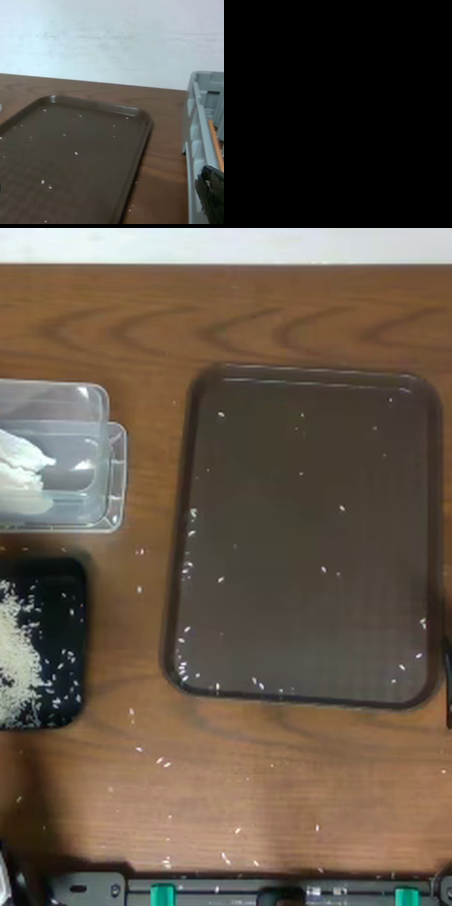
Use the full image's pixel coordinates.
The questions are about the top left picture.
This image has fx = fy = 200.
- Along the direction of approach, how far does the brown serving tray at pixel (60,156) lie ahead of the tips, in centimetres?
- About 22.2 centimetres
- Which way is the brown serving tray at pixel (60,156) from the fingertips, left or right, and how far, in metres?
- 0.063 metres to the left
